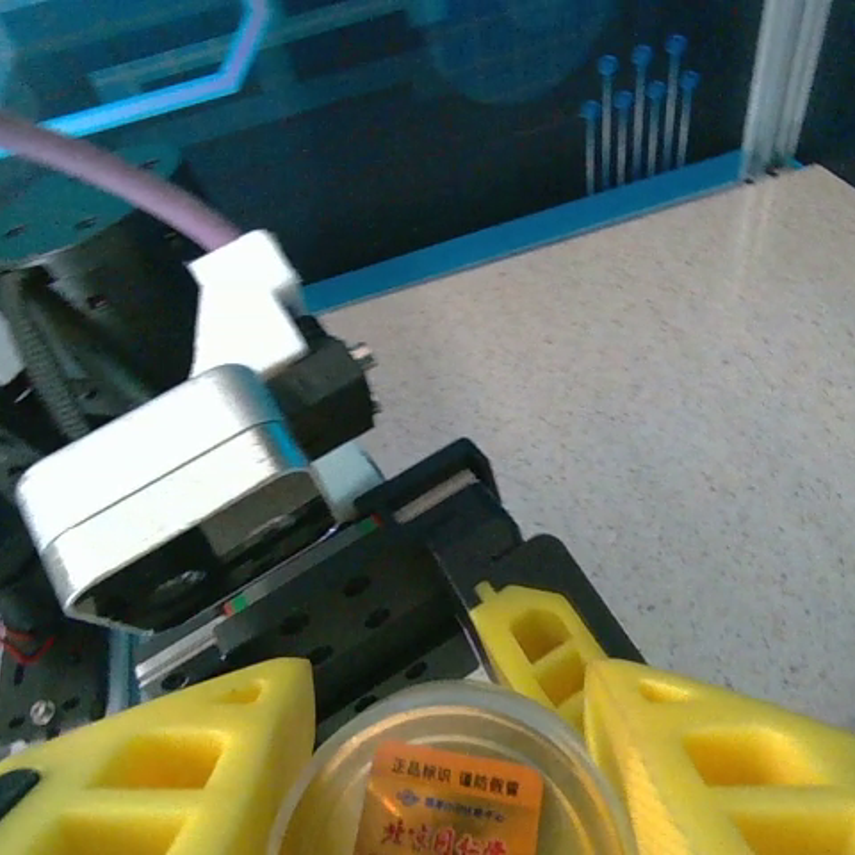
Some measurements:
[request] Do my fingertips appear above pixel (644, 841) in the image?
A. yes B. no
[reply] A. yes
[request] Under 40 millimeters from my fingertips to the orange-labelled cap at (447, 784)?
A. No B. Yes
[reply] B. Yes
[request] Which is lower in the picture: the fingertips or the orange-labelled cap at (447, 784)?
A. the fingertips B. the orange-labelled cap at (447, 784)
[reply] B. the orange-labelled cap at (447, 784)
